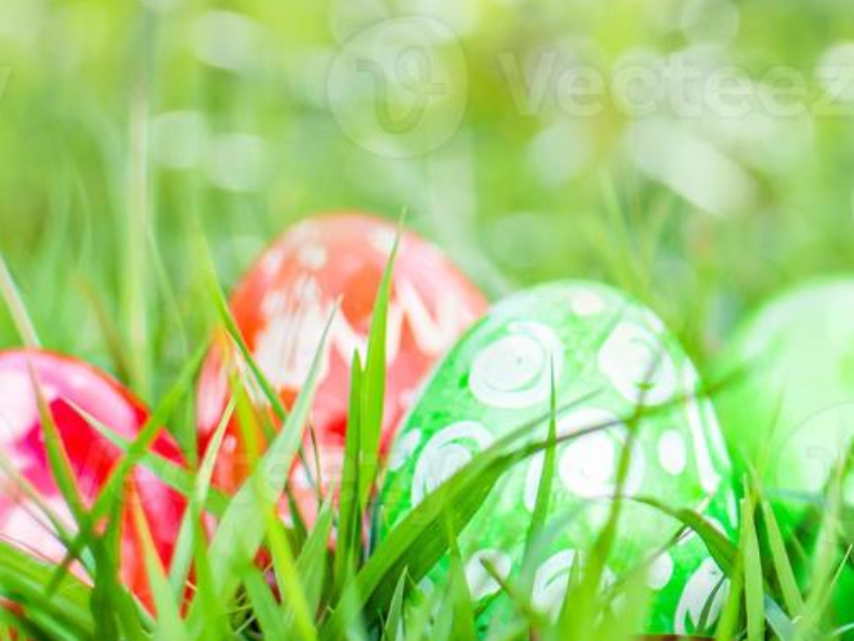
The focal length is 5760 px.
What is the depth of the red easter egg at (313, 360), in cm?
76.7
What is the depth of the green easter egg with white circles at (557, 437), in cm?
72.0
